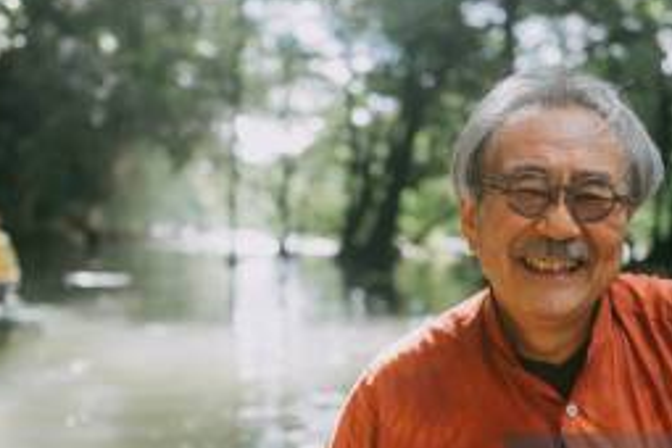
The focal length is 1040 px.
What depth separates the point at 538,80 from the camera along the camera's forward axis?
2.18 m

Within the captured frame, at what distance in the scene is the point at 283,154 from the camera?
1816 inches

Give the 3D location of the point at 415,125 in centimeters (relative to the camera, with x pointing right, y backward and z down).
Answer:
(219, -2897, -268)

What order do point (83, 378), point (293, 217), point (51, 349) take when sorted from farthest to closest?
point (293, 217), point (51, 349), point (83, 378)

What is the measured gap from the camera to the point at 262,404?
983 cm

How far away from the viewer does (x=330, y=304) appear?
2073 cm

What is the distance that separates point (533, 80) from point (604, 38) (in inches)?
806

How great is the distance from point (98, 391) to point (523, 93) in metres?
8.82

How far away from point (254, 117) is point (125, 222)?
1369 centimetres

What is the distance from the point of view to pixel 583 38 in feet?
73.9

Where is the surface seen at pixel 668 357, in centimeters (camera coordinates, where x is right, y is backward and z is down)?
(70, -215, 28)

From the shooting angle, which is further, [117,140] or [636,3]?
[117,140]

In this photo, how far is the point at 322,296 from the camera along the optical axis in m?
23.0

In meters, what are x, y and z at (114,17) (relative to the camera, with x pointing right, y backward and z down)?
(-5.29, -25.65, -4.90)

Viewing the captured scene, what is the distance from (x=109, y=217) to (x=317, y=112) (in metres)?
12.2

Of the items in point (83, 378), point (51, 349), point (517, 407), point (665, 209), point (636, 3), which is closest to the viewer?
point (517, 407)

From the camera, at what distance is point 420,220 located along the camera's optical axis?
48261mm

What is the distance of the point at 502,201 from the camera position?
7.10 feet

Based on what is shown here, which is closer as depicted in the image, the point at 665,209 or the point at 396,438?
the point at 396,438

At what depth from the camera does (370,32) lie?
28.1 m

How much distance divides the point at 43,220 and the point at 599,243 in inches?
1470

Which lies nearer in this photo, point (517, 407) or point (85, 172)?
point (517, 407)

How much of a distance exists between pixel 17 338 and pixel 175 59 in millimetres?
18406
